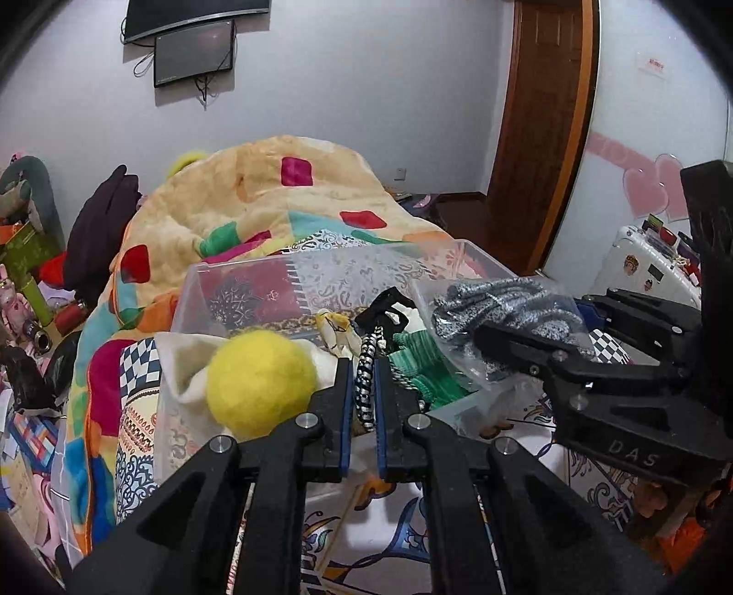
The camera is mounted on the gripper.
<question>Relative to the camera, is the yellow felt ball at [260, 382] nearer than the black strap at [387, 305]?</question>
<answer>Yes.</answer>
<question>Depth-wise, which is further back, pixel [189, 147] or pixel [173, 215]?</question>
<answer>pixel [189, 147]</answer>
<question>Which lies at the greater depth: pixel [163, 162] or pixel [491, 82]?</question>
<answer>pixel [491, 82]</answer>
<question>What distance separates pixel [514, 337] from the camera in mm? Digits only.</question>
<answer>112</answer>
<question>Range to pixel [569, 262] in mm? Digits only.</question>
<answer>1084</answer>
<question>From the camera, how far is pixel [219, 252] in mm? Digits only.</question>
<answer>497</answer>
